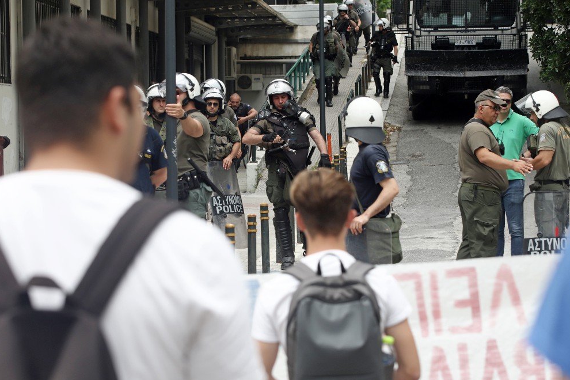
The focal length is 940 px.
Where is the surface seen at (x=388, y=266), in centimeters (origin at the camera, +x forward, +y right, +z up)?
(521, 57, -42)

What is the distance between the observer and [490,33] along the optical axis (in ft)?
70.3

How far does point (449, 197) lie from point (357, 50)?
20.0m

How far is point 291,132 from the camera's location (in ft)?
31.8

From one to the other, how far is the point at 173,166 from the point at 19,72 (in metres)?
5.65

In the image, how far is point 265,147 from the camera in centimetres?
961

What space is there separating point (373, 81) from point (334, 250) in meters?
26.5

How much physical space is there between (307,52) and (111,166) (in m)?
27.1

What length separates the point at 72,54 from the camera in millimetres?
1678

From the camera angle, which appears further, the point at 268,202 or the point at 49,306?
the point at 268,202

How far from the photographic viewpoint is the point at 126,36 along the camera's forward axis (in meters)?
20.0

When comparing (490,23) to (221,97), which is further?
(490,23)

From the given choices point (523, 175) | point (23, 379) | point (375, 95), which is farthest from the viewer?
point (375, 95)

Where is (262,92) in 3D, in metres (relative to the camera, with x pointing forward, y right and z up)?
(32.70, -0.79, 3.38)

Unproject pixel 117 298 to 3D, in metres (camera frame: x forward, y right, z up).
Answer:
(1.55, -0.28, -0.18)

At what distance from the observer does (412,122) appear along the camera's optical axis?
2287 centimetres

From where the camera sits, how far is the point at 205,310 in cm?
161

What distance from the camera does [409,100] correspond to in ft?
77.0

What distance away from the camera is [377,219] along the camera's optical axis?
6580 mm

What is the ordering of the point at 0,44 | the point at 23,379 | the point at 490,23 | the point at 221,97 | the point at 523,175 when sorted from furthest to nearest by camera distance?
the point at 490,23, the point at 0,44, the point at 221,97, the point at 523,175, the point at 23,379

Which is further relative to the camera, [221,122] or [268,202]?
[268,202]

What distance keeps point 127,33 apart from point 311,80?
833cm

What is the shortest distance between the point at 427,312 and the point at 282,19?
75.2ft
